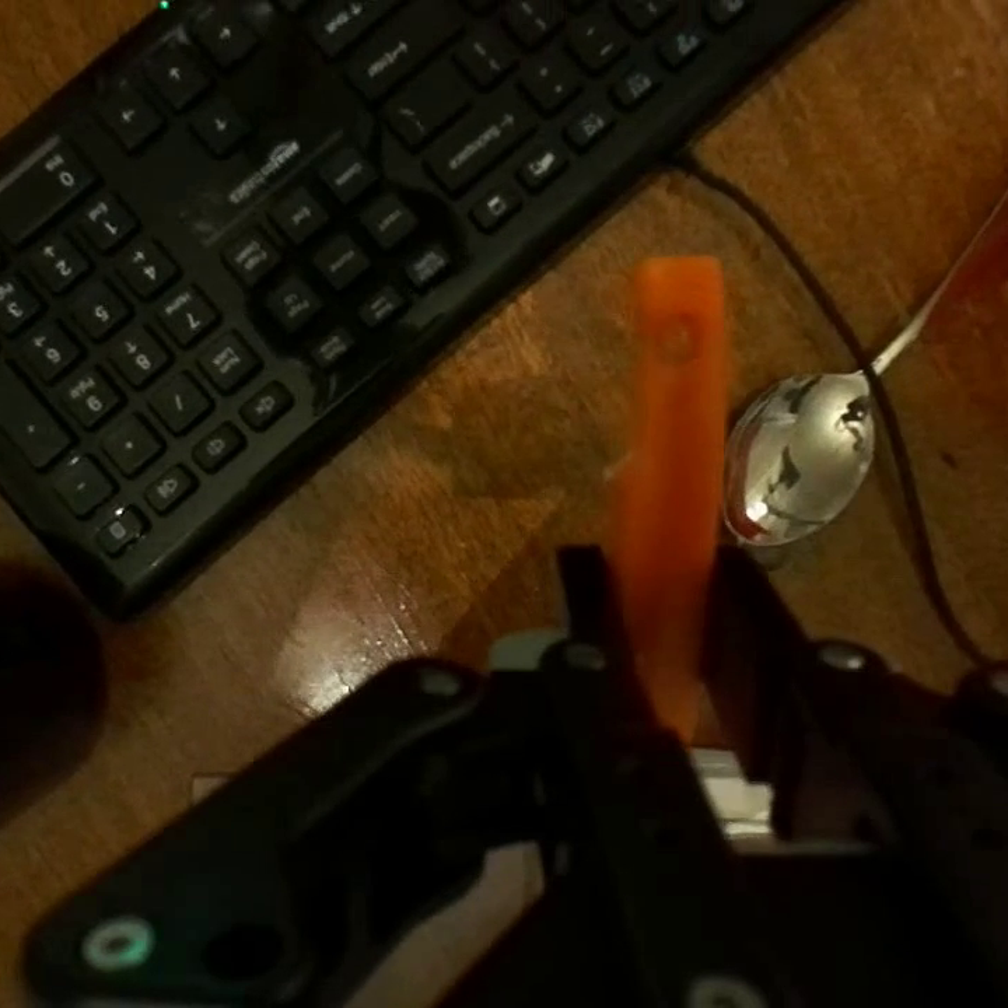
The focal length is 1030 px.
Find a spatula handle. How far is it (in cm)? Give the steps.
Pixel: (678, 349)
Edge pixels: (612, 491), (722, 503)
Span in pixels = sqrt((722 - 612)**2 + (503 - 491)**2) = 111 px
Real span ~ 1.6 cm
Depth = focal length * real span / span in pixels = 1030 * 1.6 / 111 = 14.8 cm
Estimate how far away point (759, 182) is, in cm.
33.7
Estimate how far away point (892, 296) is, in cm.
33.9
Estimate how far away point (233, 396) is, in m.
0.309
